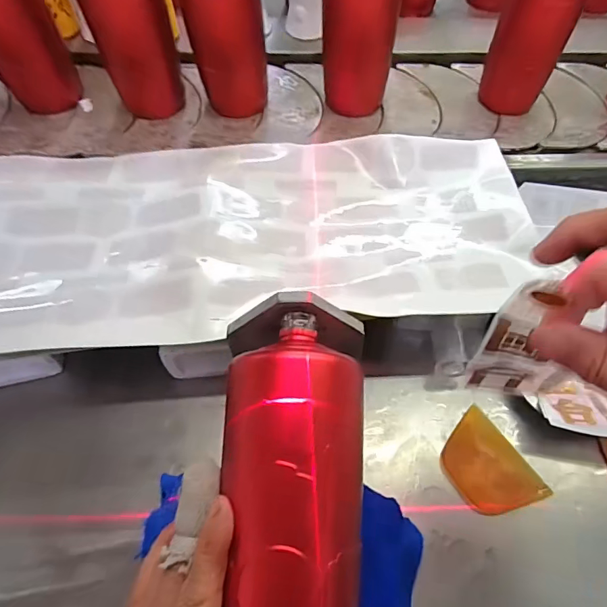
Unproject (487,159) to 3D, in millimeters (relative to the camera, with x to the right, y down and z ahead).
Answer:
(195, -151, 467)

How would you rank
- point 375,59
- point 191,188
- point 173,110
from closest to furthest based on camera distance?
point 191,188 < point 375,59 < point 173,110

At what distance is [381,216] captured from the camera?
0.444 m

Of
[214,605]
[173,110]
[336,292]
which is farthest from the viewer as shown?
[173,110]

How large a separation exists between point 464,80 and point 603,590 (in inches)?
23.69

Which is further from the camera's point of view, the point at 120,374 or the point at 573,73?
the point at 573,73

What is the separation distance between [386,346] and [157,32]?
1.371 ft

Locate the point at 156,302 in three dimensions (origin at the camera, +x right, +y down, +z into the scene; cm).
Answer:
(-11.9, -0.1, 38.8)

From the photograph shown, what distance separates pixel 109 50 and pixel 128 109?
7.7 cm

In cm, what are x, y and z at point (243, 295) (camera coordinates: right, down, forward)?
(-4.8, -0.6, 38.7)

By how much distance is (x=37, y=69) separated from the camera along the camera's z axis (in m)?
0.538

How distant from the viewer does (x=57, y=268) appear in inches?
16.74

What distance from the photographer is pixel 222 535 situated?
0.763 ft

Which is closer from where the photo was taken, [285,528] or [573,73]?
[285,528]

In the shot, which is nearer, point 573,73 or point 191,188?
point 191,188

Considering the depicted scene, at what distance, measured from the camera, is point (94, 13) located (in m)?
0.478

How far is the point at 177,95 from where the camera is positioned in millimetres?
576

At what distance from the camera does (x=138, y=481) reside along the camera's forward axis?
0.393 meters

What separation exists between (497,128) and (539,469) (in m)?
0.422

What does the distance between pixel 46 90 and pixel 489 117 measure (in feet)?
1.766

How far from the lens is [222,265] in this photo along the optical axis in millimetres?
406

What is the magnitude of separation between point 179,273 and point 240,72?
28.0 centimetres

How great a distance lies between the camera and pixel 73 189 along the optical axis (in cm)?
46.4
